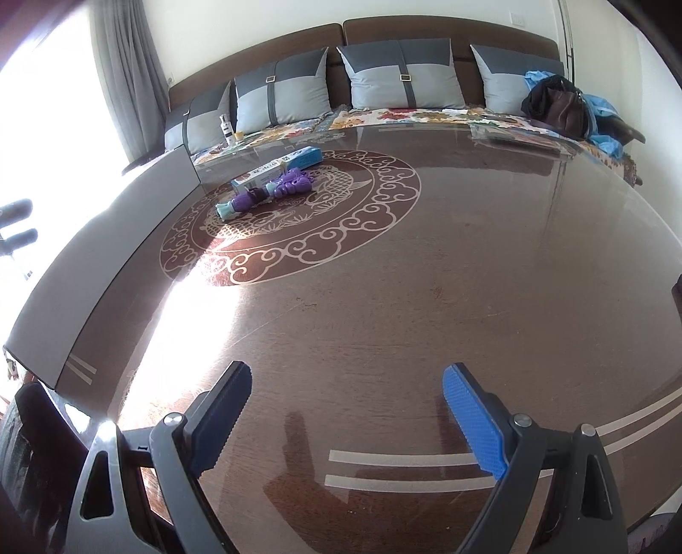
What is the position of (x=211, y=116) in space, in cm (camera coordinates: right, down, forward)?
(-80.2, -105.2, 115.7)

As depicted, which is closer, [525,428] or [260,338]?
[525,428]

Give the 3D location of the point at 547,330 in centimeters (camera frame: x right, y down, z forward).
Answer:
(13.0, 2.5, 13.0)

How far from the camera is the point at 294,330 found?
0.551ft

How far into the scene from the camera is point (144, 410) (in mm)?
138

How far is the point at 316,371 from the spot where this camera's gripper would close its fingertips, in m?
0.026

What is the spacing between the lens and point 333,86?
1072 millimetres

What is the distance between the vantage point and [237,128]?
117.4 cm

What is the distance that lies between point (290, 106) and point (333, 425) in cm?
139.5

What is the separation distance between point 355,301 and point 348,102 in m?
1.369

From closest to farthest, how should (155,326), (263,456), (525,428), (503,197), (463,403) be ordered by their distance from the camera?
(525,428), (463,403), (263,456), (155,326), (503,197)

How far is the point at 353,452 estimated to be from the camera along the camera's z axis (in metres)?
0.111

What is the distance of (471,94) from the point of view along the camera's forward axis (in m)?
0.955

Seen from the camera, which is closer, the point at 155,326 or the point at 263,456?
the point at 263,456

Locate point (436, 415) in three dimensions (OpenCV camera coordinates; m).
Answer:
(0.046, 0.062, 0.116)

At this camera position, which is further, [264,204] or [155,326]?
[264,204]

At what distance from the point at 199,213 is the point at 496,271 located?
394 mm

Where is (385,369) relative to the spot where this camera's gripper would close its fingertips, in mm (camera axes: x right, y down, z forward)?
(21, 6, 10)

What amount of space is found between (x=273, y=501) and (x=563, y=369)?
177 mm

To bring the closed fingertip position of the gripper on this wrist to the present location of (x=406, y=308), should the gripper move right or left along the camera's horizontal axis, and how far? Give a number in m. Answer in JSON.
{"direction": "right", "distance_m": 0.038}

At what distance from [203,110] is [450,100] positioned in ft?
4.574

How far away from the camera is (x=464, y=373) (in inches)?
3.90

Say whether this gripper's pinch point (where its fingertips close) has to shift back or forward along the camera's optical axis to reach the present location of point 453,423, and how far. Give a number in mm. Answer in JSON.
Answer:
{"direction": "back", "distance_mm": 18}

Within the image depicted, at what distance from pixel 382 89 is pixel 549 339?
4.207ft

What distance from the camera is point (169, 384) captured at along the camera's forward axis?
15.2 centimetres

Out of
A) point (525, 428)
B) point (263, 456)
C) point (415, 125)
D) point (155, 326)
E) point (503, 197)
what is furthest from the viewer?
point (415, 125)

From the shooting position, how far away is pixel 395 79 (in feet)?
2.988
